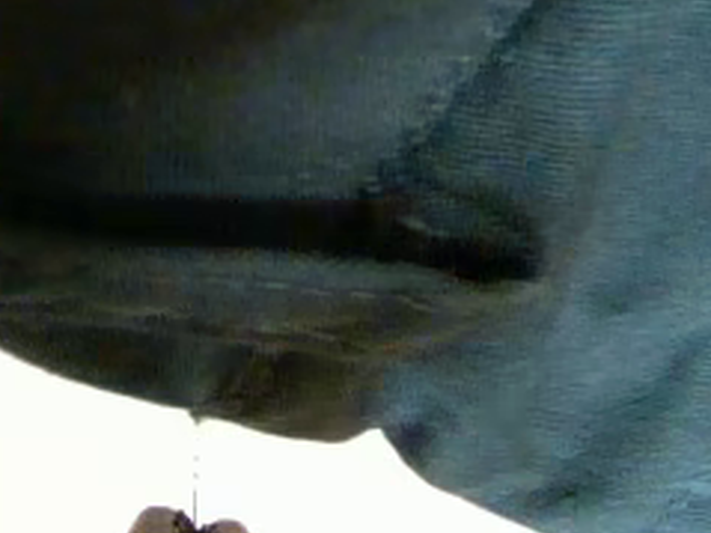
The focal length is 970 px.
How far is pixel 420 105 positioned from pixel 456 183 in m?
0.011

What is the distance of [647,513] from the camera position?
0.508 ft

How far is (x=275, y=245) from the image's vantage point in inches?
4.33

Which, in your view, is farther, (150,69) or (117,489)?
(117,489)

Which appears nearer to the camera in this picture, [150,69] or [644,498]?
[150,69]

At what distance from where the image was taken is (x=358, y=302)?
11.7 cm

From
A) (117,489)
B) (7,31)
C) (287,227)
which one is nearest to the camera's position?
(7,31)

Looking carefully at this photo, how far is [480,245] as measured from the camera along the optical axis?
117mm

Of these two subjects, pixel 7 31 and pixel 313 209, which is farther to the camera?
pixel 313 209

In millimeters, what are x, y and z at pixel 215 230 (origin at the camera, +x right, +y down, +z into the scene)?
(-16, -4, 108)

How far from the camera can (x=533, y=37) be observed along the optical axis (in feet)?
0.331

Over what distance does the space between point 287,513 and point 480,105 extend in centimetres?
7.1

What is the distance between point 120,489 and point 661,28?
9.0cm

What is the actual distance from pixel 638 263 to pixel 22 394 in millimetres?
78

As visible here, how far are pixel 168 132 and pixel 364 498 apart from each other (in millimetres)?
69

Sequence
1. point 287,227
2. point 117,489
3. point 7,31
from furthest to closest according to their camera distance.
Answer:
1. point 117,489
2. point 287,227
3. point 7,31

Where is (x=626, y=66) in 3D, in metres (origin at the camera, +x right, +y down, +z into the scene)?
(0.027, -0.021, 0.105)

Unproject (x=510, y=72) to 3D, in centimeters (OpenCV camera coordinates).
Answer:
(1.6, -2.0, 10.4)

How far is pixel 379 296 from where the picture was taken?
116 millimetres

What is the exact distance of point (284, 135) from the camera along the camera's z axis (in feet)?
0.342

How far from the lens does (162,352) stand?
119 mm

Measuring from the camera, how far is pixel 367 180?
0.111m

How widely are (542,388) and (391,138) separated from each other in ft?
0.150
